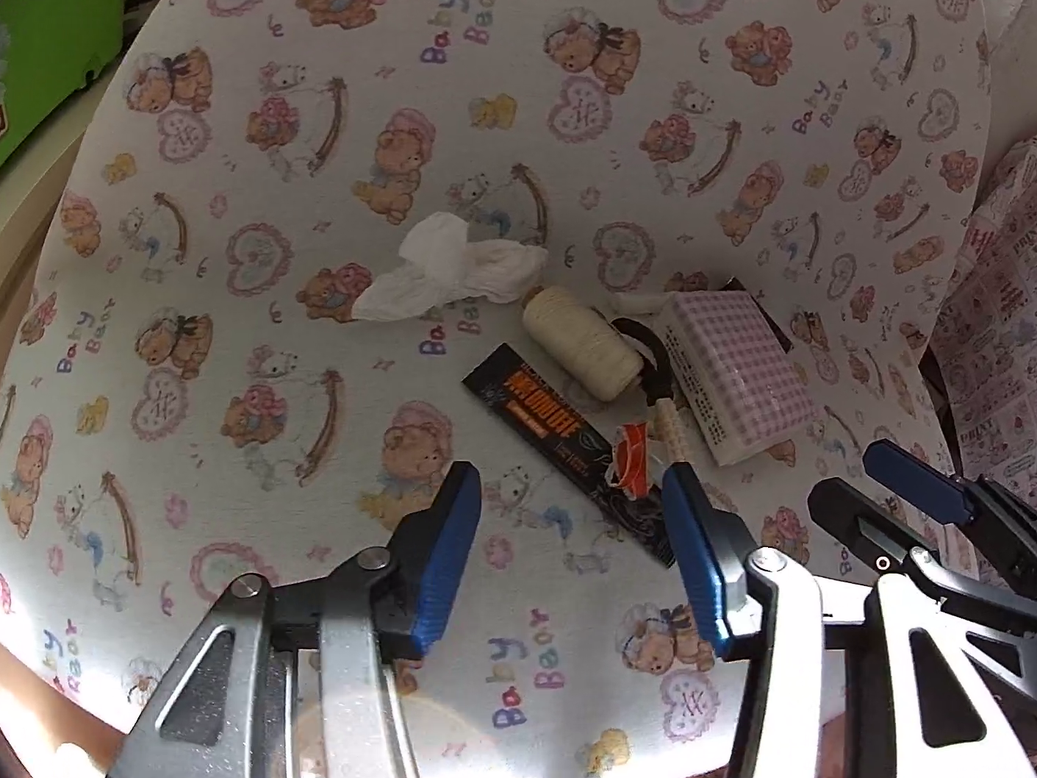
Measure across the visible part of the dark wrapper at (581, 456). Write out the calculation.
Real size ≈ 1.9 cm
Edges: (564, 475), (601, 436)
Apparent size = √((601 - 564)² + (475 - 436)²) = 54 px
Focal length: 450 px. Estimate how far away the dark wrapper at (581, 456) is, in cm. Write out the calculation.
Distance from the camera = focal length · real size / apparent size = 450 · 1.9 / 54 = 15.8 cm
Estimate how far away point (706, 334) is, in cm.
18.3
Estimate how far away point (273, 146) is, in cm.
14.2
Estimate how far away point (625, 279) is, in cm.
22.0
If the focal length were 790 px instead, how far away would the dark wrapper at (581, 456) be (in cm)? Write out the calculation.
Distance from the camera = focal length · real size / apparent size = 790 · 1.9 / 54 = 27.8 cm
